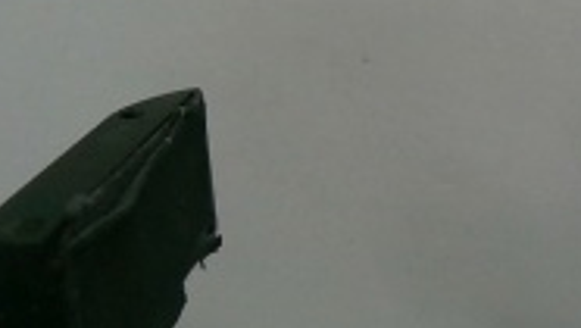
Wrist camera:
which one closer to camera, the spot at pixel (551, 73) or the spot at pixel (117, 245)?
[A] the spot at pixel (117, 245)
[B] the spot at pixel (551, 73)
A
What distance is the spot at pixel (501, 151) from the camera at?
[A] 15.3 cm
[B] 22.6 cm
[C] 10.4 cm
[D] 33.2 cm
A
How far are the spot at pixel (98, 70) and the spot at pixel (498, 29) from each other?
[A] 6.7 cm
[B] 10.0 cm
B
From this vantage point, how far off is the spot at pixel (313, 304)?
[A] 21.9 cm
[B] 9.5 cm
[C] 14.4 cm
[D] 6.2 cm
C
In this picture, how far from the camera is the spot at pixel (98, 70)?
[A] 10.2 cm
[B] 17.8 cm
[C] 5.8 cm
B
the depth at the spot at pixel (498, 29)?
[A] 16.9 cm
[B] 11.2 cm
A
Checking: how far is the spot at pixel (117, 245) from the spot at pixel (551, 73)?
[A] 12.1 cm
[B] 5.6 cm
A
